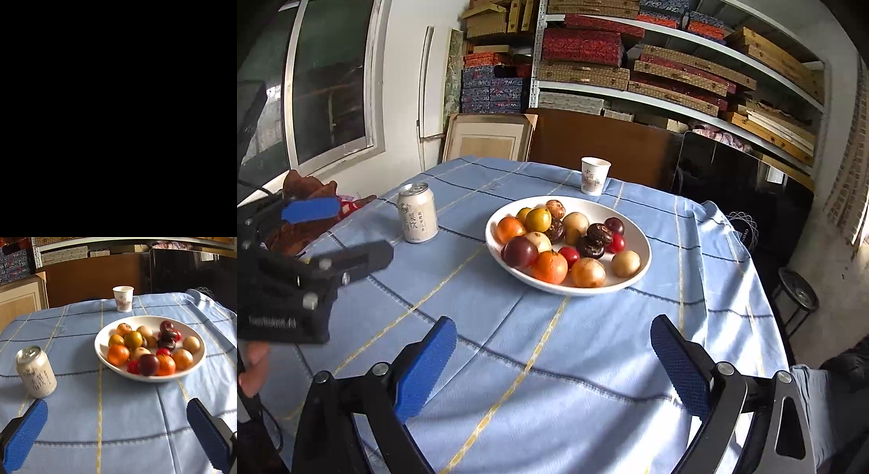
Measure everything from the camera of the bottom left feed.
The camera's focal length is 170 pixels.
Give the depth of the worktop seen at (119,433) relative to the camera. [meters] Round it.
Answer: 0.24 m.
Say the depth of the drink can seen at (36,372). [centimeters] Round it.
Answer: 27 cm.
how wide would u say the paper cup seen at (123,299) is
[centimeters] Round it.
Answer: 6 cm.
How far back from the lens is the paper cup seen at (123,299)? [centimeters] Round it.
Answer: 57 cm.
